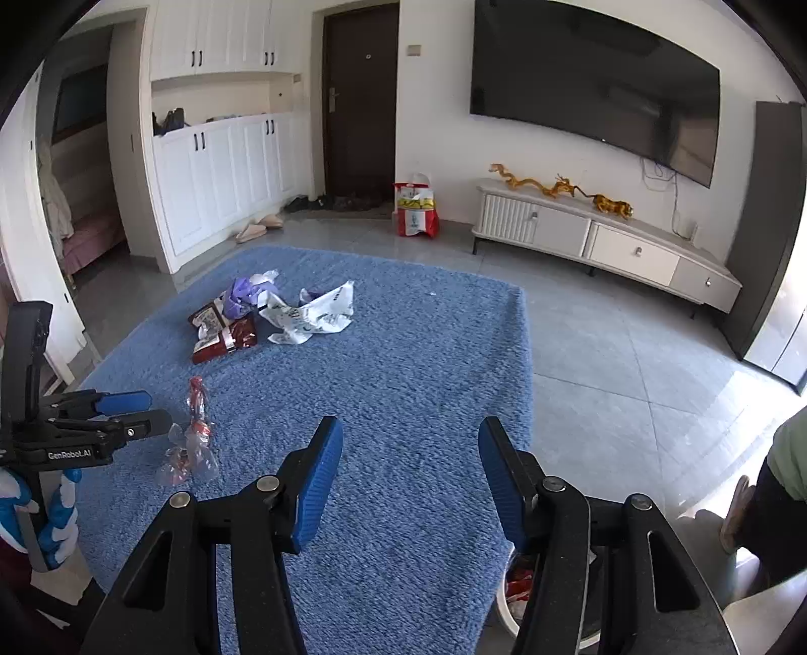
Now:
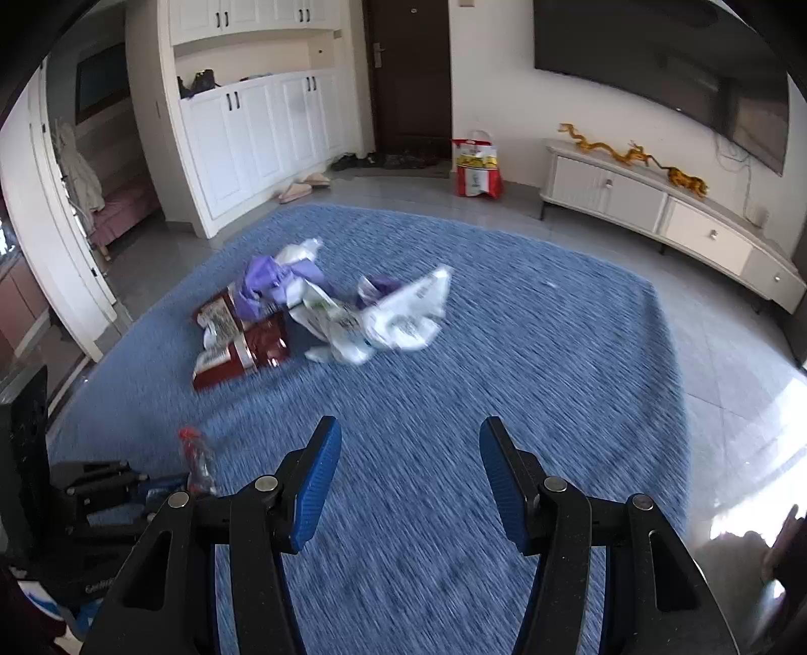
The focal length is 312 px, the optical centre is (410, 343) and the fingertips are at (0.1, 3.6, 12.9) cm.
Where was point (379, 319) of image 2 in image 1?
[311, 312]
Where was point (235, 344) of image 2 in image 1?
[223, 333]
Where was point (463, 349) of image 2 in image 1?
[364, 333]
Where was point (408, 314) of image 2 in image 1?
[330, 312]
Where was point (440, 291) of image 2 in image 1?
[348, 297]
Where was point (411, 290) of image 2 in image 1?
[330, 295]
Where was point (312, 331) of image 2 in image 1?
[272, 323]
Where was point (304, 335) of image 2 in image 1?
[267, 326]
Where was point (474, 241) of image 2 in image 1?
[383, 269]
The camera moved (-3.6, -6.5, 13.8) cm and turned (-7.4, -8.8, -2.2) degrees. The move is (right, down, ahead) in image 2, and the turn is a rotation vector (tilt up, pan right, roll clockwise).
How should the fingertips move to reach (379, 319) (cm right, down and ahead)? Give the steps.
Same point in image 1: (311, 312)
Lens distortion: small
With the camera's turn undone = (311, 312) rotated by (7.4, 8.8, 2.2) degrees = (362, 269)
Disparity in y = 269 - 319 = -50 px
Pixels from centre = 269 - 343 = -74 px
Depth = (focal length * move down - pixels from centre * move ahead) / disparity = (312 * (-6.5) - (-74) * 13.8) / (-50) = (-2028 - (-1021.2)) / (-50) = -1006.8 / (-50) = 20.1 cm
Right of the camera = (x - centre x) * depth / focal length = (379 - 410) * 20.1 / 312 = -2.0 cm
Down from the camera = (y - centre y) * depth / focal length = (319 - 343) * 20.1 / 312 = -1.5 cm
From the fingertips = (right, down, depth) - fingertips = (-2.0, -1.5, 20.1) - (0.1, 3.6, 12.9) = (-2.1, -5.1, 7.2) cm
Would closing now pinch that exact spot? no
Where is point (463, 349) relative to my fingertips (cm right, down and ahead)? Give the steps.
Same point in image 1: (364, 333)
Lens distortion: small
With the camera's turn undone = (364, 333) rotated by (7.4, 8.8, 2.2) degrees = (413, 292)
Disparity in y = 292 - 349 = -57 px
Pixels from centre = 292 - 343 = -51 px
Depth = (focal length * move down - pixels from centre * move ahead) / disparity = (312 * (-6.5) - (-51) * 13.8) / (-57) = (-2028 - (-703.8)) / (-57) = -1324.2 / (-57) = 23.2 cm
Right of the camera = (x - centre x) * depth / focal length = (463 - 410) * 23.2 / 312 = 3.9 cm
Down from the camera = (y - centre y) * depth / focal length = (349 - 343) * 23.2 / 312 = 0.4 cm
From the fingertips = (right, down, depth) - fingertips = (3.9, 0.4, 23.2) - (0.1, 3.6, 12.9) = (3.8, -3.2, 10.3) cm
Would closing now pinch that exact spot? no
